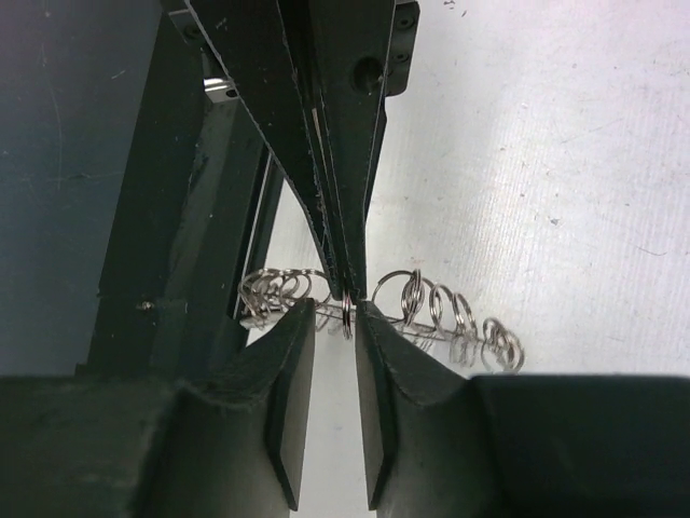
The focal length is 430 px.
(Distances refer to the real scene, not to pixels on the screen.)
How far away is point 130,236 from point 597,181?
39.8 cm

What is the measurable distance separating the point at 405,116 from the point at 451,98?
1.52 inches

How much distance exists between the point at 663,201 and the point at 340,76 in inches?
12.07

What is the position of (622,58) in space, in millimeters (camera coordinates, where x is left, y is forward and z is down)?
(-213, 319, -151)

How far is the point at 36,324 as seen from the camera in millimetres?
409

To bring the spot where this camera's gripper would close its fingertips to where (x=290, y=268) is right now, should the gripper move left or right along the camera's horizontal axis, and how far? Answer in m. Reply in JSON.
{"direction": "left", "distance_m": 0.041}

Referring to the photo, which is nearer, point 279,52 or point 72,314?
point 279,52

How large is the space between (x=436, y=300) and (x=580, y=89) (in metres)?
0.197

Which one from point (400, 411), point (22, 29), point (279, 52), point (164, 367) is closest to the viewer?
point (400, 411)

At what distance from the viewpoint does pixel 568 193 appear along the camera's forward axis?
32.0 centimetres

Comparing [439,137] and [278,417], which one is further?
[439,137]

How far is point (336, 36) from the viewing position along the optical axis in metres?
0.102

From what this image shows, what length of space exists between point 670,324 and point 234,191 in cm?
35.5

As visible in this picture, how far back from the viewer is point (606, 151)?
12.47 inches

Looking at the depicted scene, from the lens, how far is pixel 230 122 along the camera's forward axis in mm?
381

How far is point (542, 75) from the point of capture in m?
0.330

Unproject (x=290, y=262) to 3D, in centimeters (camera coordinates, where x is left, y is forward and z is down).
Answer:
(4.4, 36.1, 0.4)

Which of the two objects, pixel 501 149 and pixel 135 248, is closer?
pixel 501 149

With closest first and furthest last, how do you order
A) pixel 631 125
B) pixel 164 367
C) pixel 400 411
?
pixel 400 411, pixel 631 125, pixel 164 367

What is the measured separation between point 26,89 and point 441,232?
0.442m

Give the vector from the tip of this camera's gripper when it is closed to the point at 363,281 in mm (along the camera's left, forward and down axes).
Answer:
(-10, 1, -10)

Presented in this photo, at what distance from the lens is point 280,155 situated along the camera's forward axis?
12.3 centimetres

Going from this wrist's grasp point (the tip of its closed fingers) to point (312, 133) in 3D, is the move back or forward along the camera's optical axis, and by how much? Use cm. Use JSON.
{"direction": "back", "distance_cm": 2.9}

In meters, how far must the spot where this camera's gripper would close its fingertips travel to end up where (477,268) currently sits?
0.210

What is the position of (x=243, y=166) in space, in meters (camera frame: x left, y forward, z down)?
(0.088, 0.376, -0.081)

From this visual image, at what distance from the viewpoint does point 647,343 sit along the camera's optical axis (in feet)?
0.991

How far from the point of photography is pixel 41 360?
0.405 m
